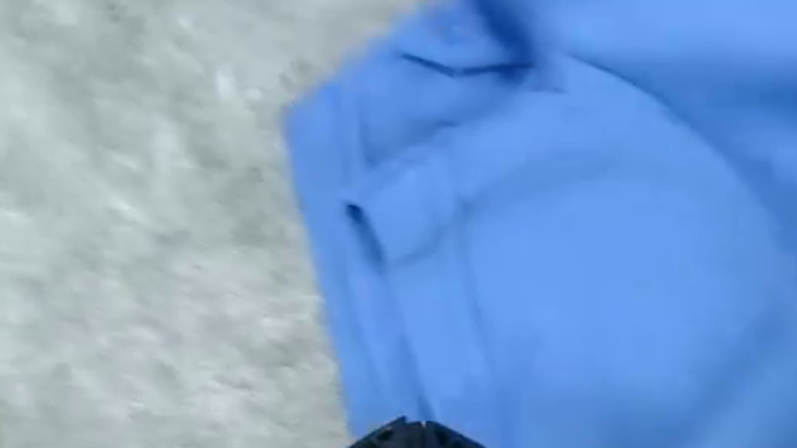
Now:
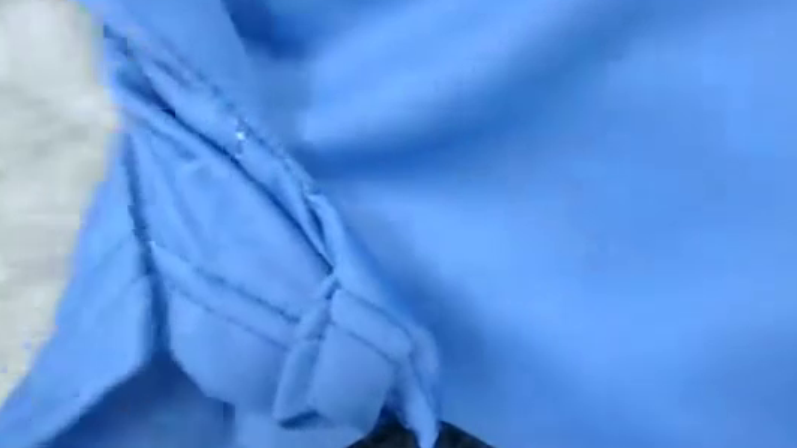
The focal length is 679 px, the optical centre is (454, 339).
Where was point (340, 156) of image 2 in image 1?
out of view
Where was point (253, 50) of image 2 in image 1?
out of view
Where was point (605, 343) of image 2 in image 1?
out of view
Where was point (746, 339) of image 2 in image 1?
out of view
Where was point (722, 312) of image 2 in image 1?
out of view
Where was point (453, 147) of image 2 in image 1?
out of view
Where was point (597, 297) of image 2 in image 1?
out of view
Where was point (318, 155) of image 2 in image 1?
out of view
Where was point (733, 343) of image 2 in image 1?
out of view
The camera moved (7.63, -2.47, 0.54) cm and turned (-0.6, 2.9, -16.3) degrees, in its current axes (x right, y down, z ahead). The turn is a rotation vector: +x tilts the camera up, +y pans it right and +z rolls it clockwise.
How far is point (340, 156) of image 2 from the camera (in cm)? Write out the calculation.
In image 1: out of view, so can't triangulate
Depth by eye: about 12.1 cm
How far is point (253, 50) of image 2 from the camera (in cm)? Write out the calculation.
In image 1: out of view, so can't triangulate
Depth by eye: about 11.5 cm
